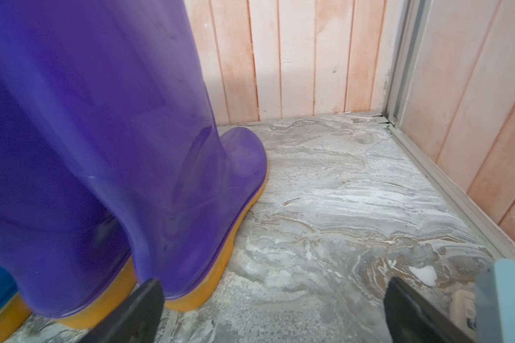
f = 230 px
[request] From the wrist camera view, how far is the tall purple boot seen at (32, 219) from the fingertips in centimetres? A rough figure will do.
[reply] ~17 centimeters.
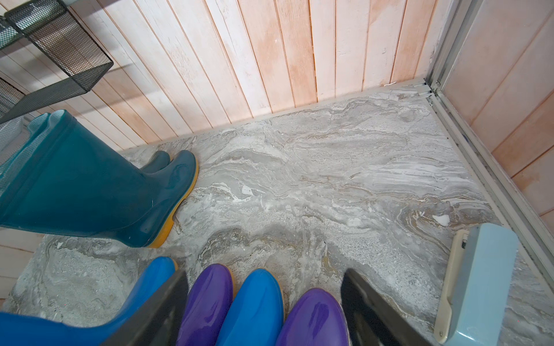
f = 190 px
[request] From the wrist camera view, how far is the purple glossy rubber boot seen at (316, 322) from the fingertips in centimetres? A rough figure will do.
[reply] ~23 centimeters.
